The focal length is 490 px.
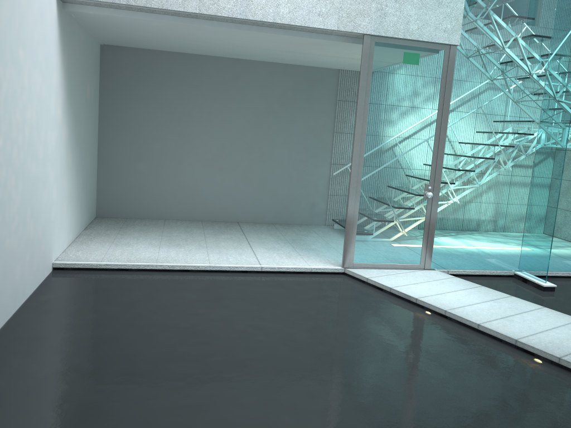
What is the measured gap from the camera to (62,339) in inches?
108

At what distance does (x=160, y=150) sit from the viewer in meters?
5.92

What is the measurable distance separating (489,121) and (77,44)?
3.82 meters

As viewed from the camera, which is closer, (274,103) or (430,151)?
(430,151)

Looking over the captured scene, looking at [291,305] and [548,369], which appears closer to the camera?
[548,369]

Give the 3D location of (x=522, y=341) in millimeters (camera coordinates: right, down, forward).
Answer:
(1475, 901, 3079)

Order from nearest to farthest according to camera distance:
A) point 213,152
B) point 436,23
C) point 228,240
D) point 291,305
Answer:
point 291,305, point 436,23, point 228,240, point 213,152

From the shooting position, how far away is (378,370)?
268 cm

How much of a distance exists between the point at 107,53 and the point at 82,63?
1020 mm

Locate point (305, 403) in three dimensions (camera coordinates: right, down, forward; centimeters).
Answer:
(9, 96, 230)

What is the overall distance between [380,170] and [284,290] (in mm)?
1386

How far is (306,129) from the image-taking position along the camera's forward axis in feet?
20.4

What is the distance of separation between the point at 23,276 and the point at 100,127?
2.90 m

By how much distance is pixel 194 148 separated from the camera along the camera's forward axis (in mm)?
5992

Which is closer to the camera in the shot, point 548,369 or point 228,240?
point 548,369

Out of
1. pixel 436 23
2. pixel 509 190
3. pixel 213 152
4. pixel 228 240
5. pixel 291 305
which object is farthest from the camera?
pixel 213 152

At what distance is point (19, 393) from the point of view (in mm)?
2199

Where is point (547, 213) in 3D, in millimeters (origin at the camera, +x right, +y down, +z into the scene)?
(2378, 153, 4489)

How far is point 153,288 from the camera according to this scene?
3.70 m

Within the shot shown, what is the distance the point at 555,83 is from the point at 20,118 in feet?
14.2

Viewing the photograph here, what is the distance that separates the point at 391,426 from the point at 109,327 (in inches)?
67.8

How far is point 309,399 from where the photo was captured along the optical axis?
2.33 meters

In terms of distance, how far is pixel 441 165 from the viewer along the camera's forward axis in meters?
4.50
